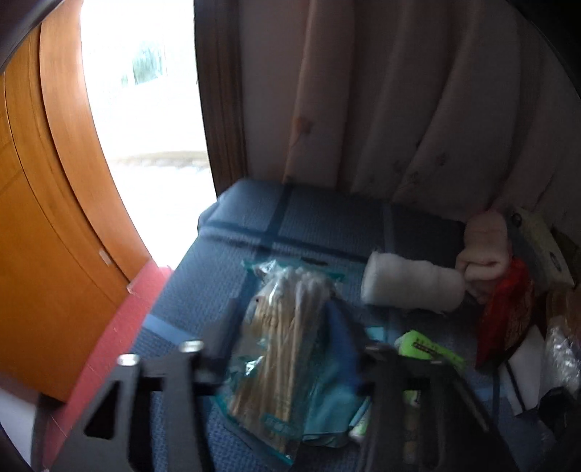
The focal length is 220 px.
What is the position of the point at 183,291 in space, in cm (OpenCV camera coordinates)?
(-7.3, 3.0, 14.8)

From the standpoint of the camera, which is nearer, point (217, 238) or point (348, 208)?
point (217, 238)

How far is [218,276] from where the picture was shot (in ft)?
0.518

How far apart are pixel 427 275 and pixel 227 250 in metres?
0.150

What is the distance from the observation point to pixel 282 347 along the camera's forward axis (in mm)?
96

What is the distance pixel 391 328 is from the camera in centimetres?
13.2

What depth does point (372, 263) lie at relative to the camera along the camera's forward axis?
136 millimetres

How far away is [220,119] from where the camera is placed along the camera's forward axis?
239mm

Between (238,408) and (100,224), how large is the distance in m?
1.034

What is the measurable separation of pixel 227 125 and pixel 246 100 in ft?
0.139

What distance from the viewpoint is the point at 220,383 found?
0.215ft

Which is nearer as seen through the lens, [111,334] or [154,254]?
[111,334]

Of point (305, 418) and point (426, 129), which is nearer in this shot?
point (305, 418)

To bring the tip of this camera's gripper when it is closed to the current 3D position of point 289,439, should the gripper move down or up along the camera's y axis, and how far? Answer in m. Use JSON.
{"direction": "down", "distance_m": 0.050}

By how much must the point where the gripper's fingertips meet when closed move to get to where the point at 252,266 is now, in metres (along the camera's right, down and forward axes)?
(-0.024, -0.022, 0.034)

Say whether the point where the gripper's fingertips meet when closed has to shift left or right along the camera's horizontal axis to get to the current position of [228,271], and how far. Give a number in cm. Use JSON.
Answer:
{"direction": "left", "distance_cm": 4.1}

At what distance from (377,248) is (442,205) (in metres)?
0.126

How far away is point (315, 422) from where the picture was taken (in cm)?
8.7

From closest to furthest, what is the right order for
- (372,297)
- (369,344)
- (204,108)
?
(369,344) < (372,297) < (204,108)

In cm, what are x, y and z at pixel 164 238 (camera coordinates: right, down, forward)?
(-74.2, -6.3, 123.1)

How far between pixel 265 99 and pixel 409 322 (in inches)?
10.06

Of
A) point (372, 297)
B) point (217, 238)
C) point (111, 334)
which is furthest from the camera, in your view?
point (111, 334)

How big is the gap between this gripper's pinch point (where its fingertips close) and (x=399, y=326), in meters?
0.081

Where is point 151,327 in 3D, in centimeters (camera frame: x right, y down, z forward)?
(-9.1, 5.4, 12.6)

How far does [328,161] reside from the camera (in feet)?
0.680

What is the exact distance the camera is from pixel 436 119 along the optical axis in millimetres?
134

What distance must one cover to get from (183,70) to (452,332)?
226.2 cm
